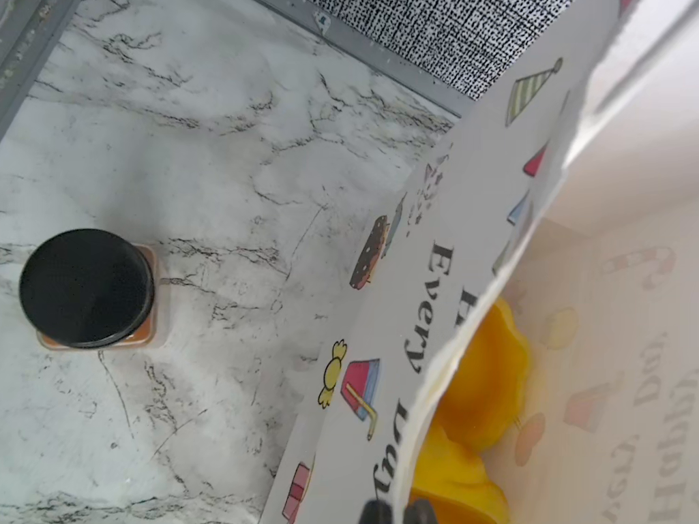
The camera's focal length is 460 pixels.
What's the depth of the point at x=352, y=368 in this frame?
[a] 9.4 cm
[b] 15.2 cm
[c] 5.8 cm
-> [b] 15.2 cm
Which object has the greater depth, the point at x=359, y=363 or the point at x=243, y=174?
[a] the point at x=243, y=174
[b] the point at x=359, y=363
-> [a] the point at x=243, y=174
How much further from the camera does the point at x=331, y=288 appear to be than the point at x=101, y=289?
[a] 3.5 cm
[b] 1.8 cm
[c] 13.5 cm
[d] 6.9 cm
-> [c] 13.5 cm
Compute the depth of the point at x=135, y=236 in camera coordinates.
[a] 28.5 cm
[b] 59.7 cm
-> [a] 28.5 cm
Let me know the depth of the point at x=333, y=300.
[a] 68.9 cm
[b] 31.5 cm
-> [b] 31.5 cm
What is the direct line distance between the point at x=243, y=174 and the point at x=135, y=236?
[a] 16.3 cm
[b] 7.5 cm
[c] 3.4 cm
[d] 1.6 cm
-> [b] 7.5 cm
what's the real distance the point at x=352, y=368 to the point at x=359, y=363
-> 0.6 cm
